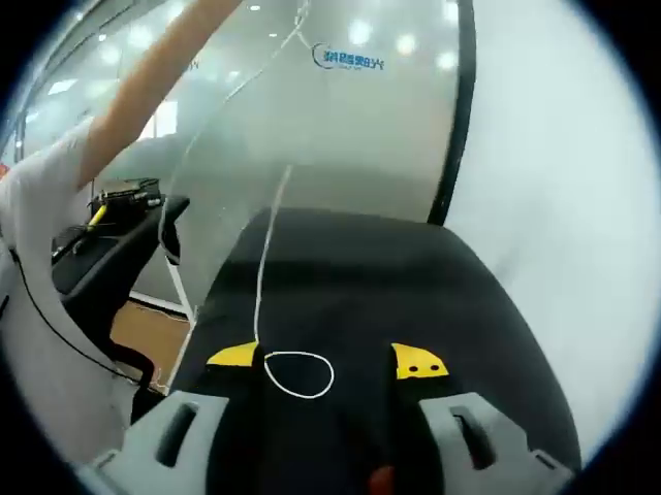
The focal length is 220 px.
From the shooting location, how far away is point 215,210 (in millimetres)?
769

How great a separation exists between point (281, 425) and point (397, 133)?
81.0cm

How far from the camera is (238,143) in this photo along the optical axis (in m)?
0.649

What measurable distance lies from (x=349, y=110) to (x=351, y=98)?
0.149 ft

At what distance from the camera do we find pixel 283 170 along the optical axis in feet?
2.333

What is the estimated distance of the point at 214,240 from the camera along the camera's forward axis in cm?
83.7

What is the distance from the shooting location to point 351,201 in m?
0.782

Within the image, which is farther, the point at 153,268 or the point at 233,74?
the point at 153,268

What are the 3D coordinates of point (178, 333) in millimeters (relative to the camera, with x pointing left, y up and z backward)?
(889, -514, -997)

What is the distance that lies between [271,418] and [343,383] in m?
0.102

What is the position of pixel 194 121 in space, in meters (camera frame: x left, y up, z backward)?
(0.482, 0.455, -0.583)

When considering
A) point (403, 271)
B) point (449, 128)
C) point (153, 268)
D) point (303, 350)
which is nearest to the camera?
point (303, 350)

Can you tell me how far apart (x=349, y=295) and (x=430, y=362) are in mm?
302

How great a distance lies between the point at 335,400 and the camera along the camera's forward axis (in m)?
0.216

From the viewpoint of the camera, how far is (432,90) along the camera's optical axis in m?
0.558

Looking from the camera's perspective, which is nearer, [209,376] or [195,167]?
[209,376]

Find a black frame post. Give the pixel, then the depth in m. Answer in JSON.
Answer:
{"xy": [461, 116], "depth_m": 0.581}

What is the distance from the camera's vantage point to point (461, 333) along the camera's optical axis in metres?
0.318
